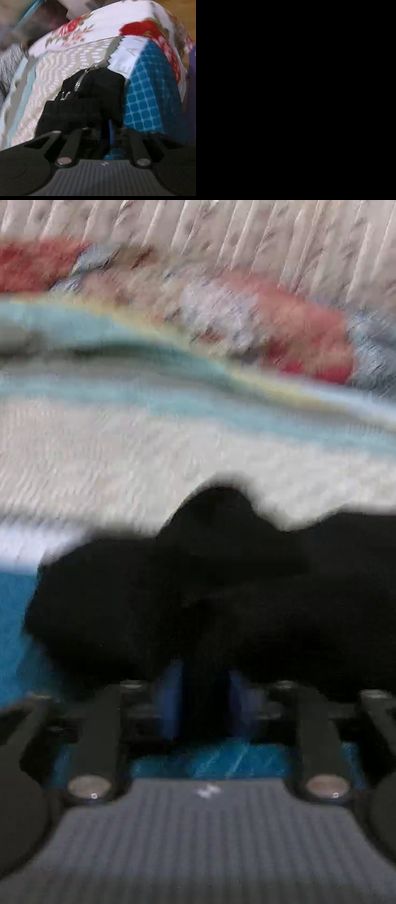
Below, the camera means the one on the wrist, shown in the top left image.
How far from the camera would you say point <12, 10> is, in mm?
485mm
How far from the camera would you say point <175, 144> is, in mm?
70mm
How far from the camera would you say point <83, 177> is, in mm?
48mm
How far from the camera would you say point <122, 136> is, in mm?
91mm
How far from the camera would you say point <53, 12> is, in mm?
445mm
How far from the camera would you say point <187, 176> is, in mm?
40mm
